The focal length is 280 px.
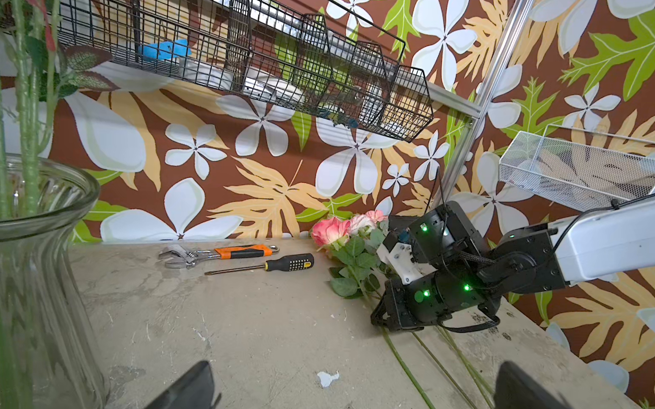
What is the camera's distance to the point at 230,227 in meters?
0.625

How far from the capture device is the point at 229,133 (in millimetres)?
547

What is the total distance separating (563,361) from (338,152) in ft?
2.046

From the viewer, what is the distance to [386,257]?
1.493ft

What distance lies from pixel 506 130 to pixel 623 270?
62.1 centimetres

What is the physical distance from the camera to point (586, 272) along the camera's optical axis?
0.249 metres

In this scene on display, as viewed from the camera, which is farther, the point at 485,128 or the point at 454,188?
the point at 454,188

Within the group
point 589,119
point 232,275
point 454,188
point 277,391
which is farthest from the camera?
point 454,188

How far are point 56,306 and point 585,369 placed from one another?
0.801 metres

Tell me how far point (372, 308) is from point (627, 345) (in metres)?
0.542

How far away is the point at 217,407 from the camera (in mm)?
305

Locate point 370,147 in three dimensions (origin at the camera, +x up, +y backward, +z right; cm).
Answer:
(13.2, -70.8, 11.1)

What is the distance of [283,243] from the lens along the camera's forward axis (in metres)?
0.632

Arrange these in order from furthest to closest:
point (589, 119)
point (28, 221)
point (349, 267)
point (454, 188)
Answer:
point (454, 188) → point (589, 119) → point (349, 267) → point (28, 221)

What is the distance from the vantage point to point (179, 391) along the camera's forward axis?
0.080 meters

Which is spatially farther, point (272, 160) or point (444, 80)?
point (444, 80)

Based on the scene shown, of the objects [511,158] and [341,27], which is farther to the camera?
[511,158]

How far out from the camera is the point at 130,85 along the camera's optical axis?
1.502 ft

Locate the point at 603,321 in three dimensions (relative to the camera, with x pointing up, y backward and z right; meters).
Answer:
(-0.238, -0.549, 0.601)

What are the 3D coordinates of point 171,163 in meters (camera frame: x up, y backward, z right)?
(0.065, -0.526, -0.267)

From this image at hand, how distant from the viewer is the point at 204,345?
36.8cm

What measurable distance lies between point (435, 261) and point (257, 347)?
0.257 m

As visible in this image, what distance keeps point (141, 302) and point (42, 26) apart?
31.0 centimetres
